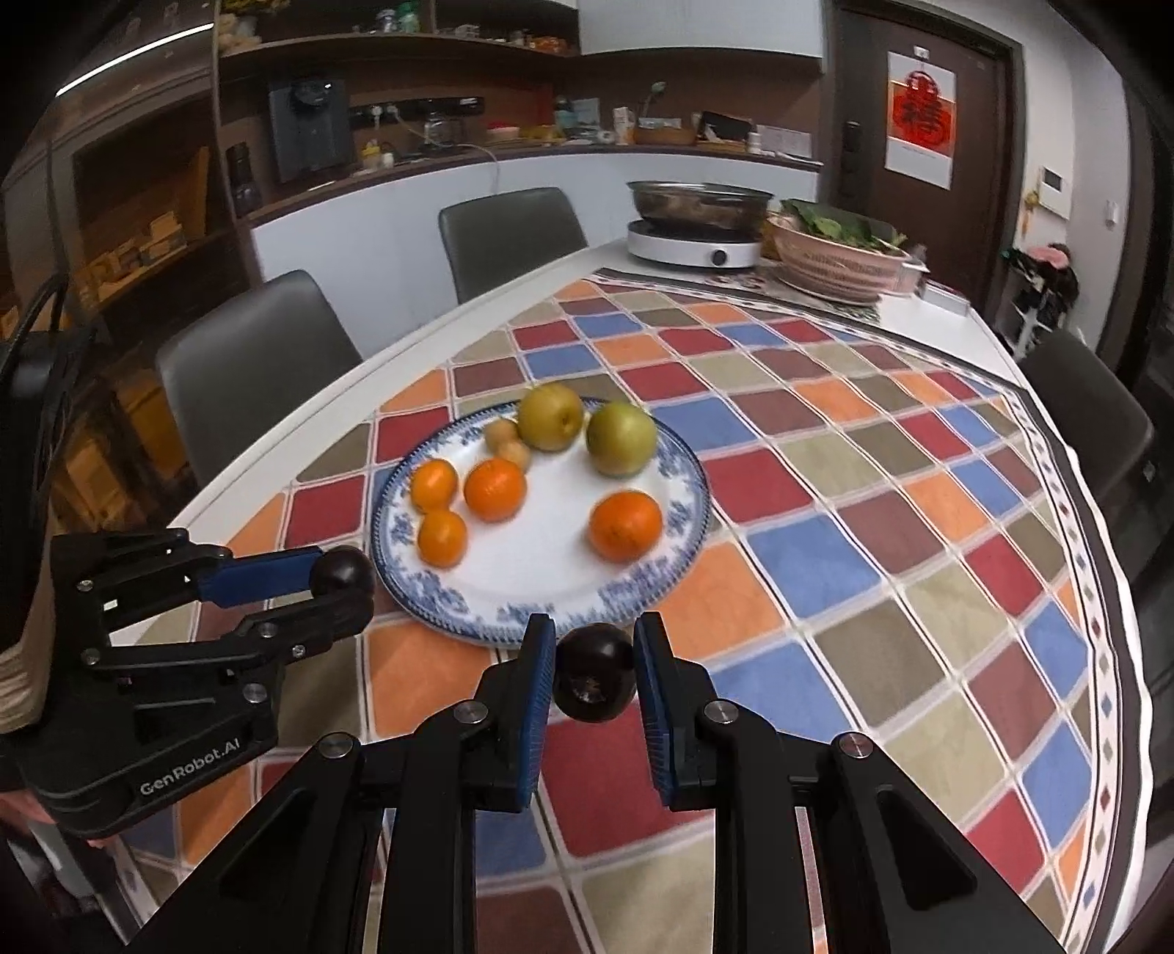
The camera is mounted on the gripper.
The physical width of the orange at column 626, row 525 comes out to 4.3 cm.
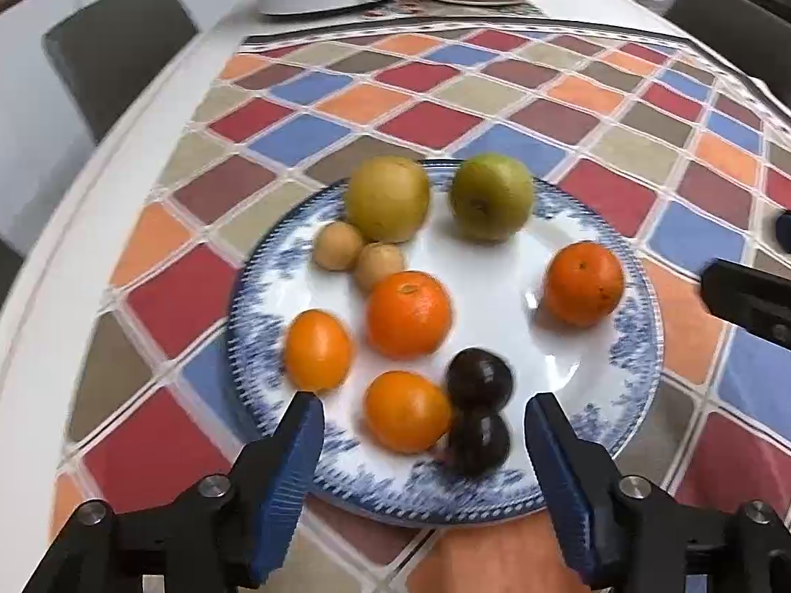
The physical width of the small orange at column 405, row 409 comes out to 3.5 cm.
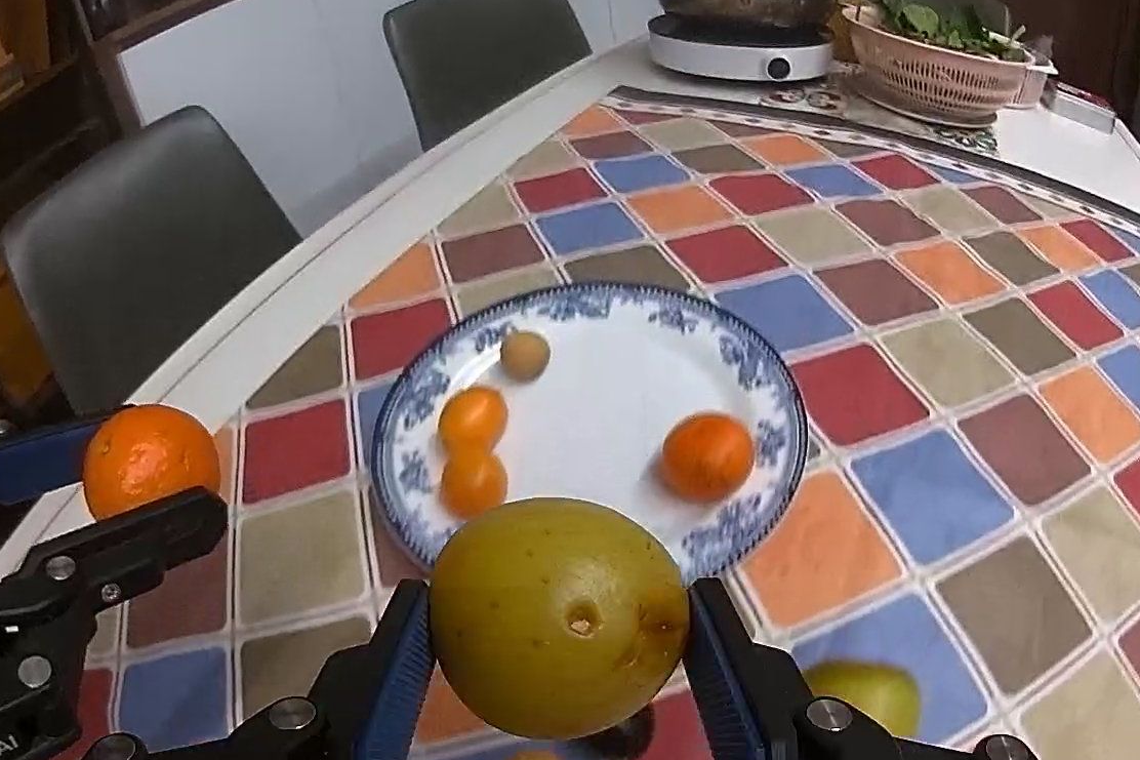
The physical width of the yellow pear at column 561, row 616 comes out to 4.4 cm.
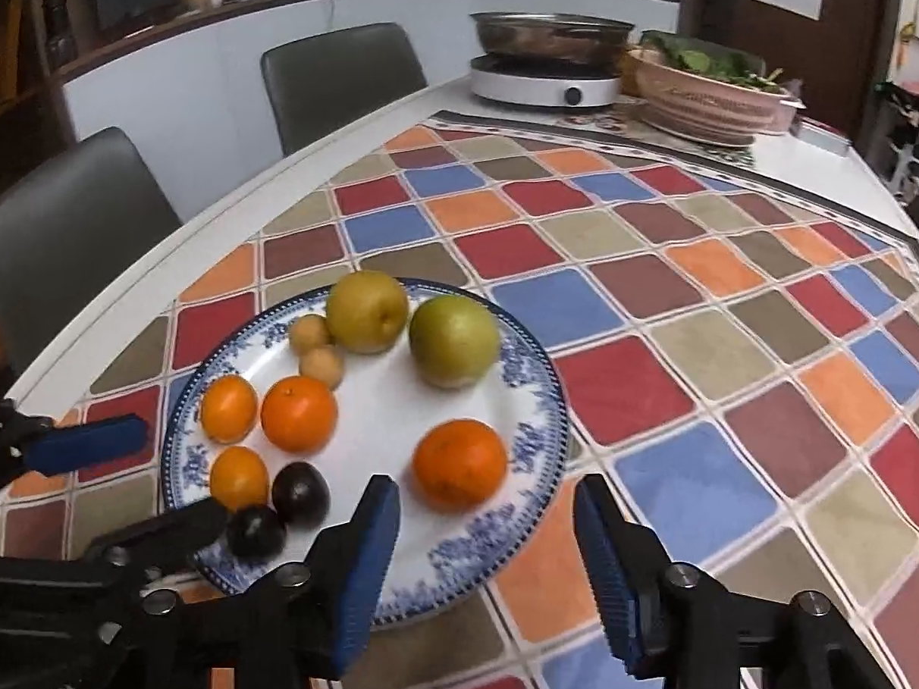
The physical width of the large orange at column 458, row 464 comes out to 4.4 cm.
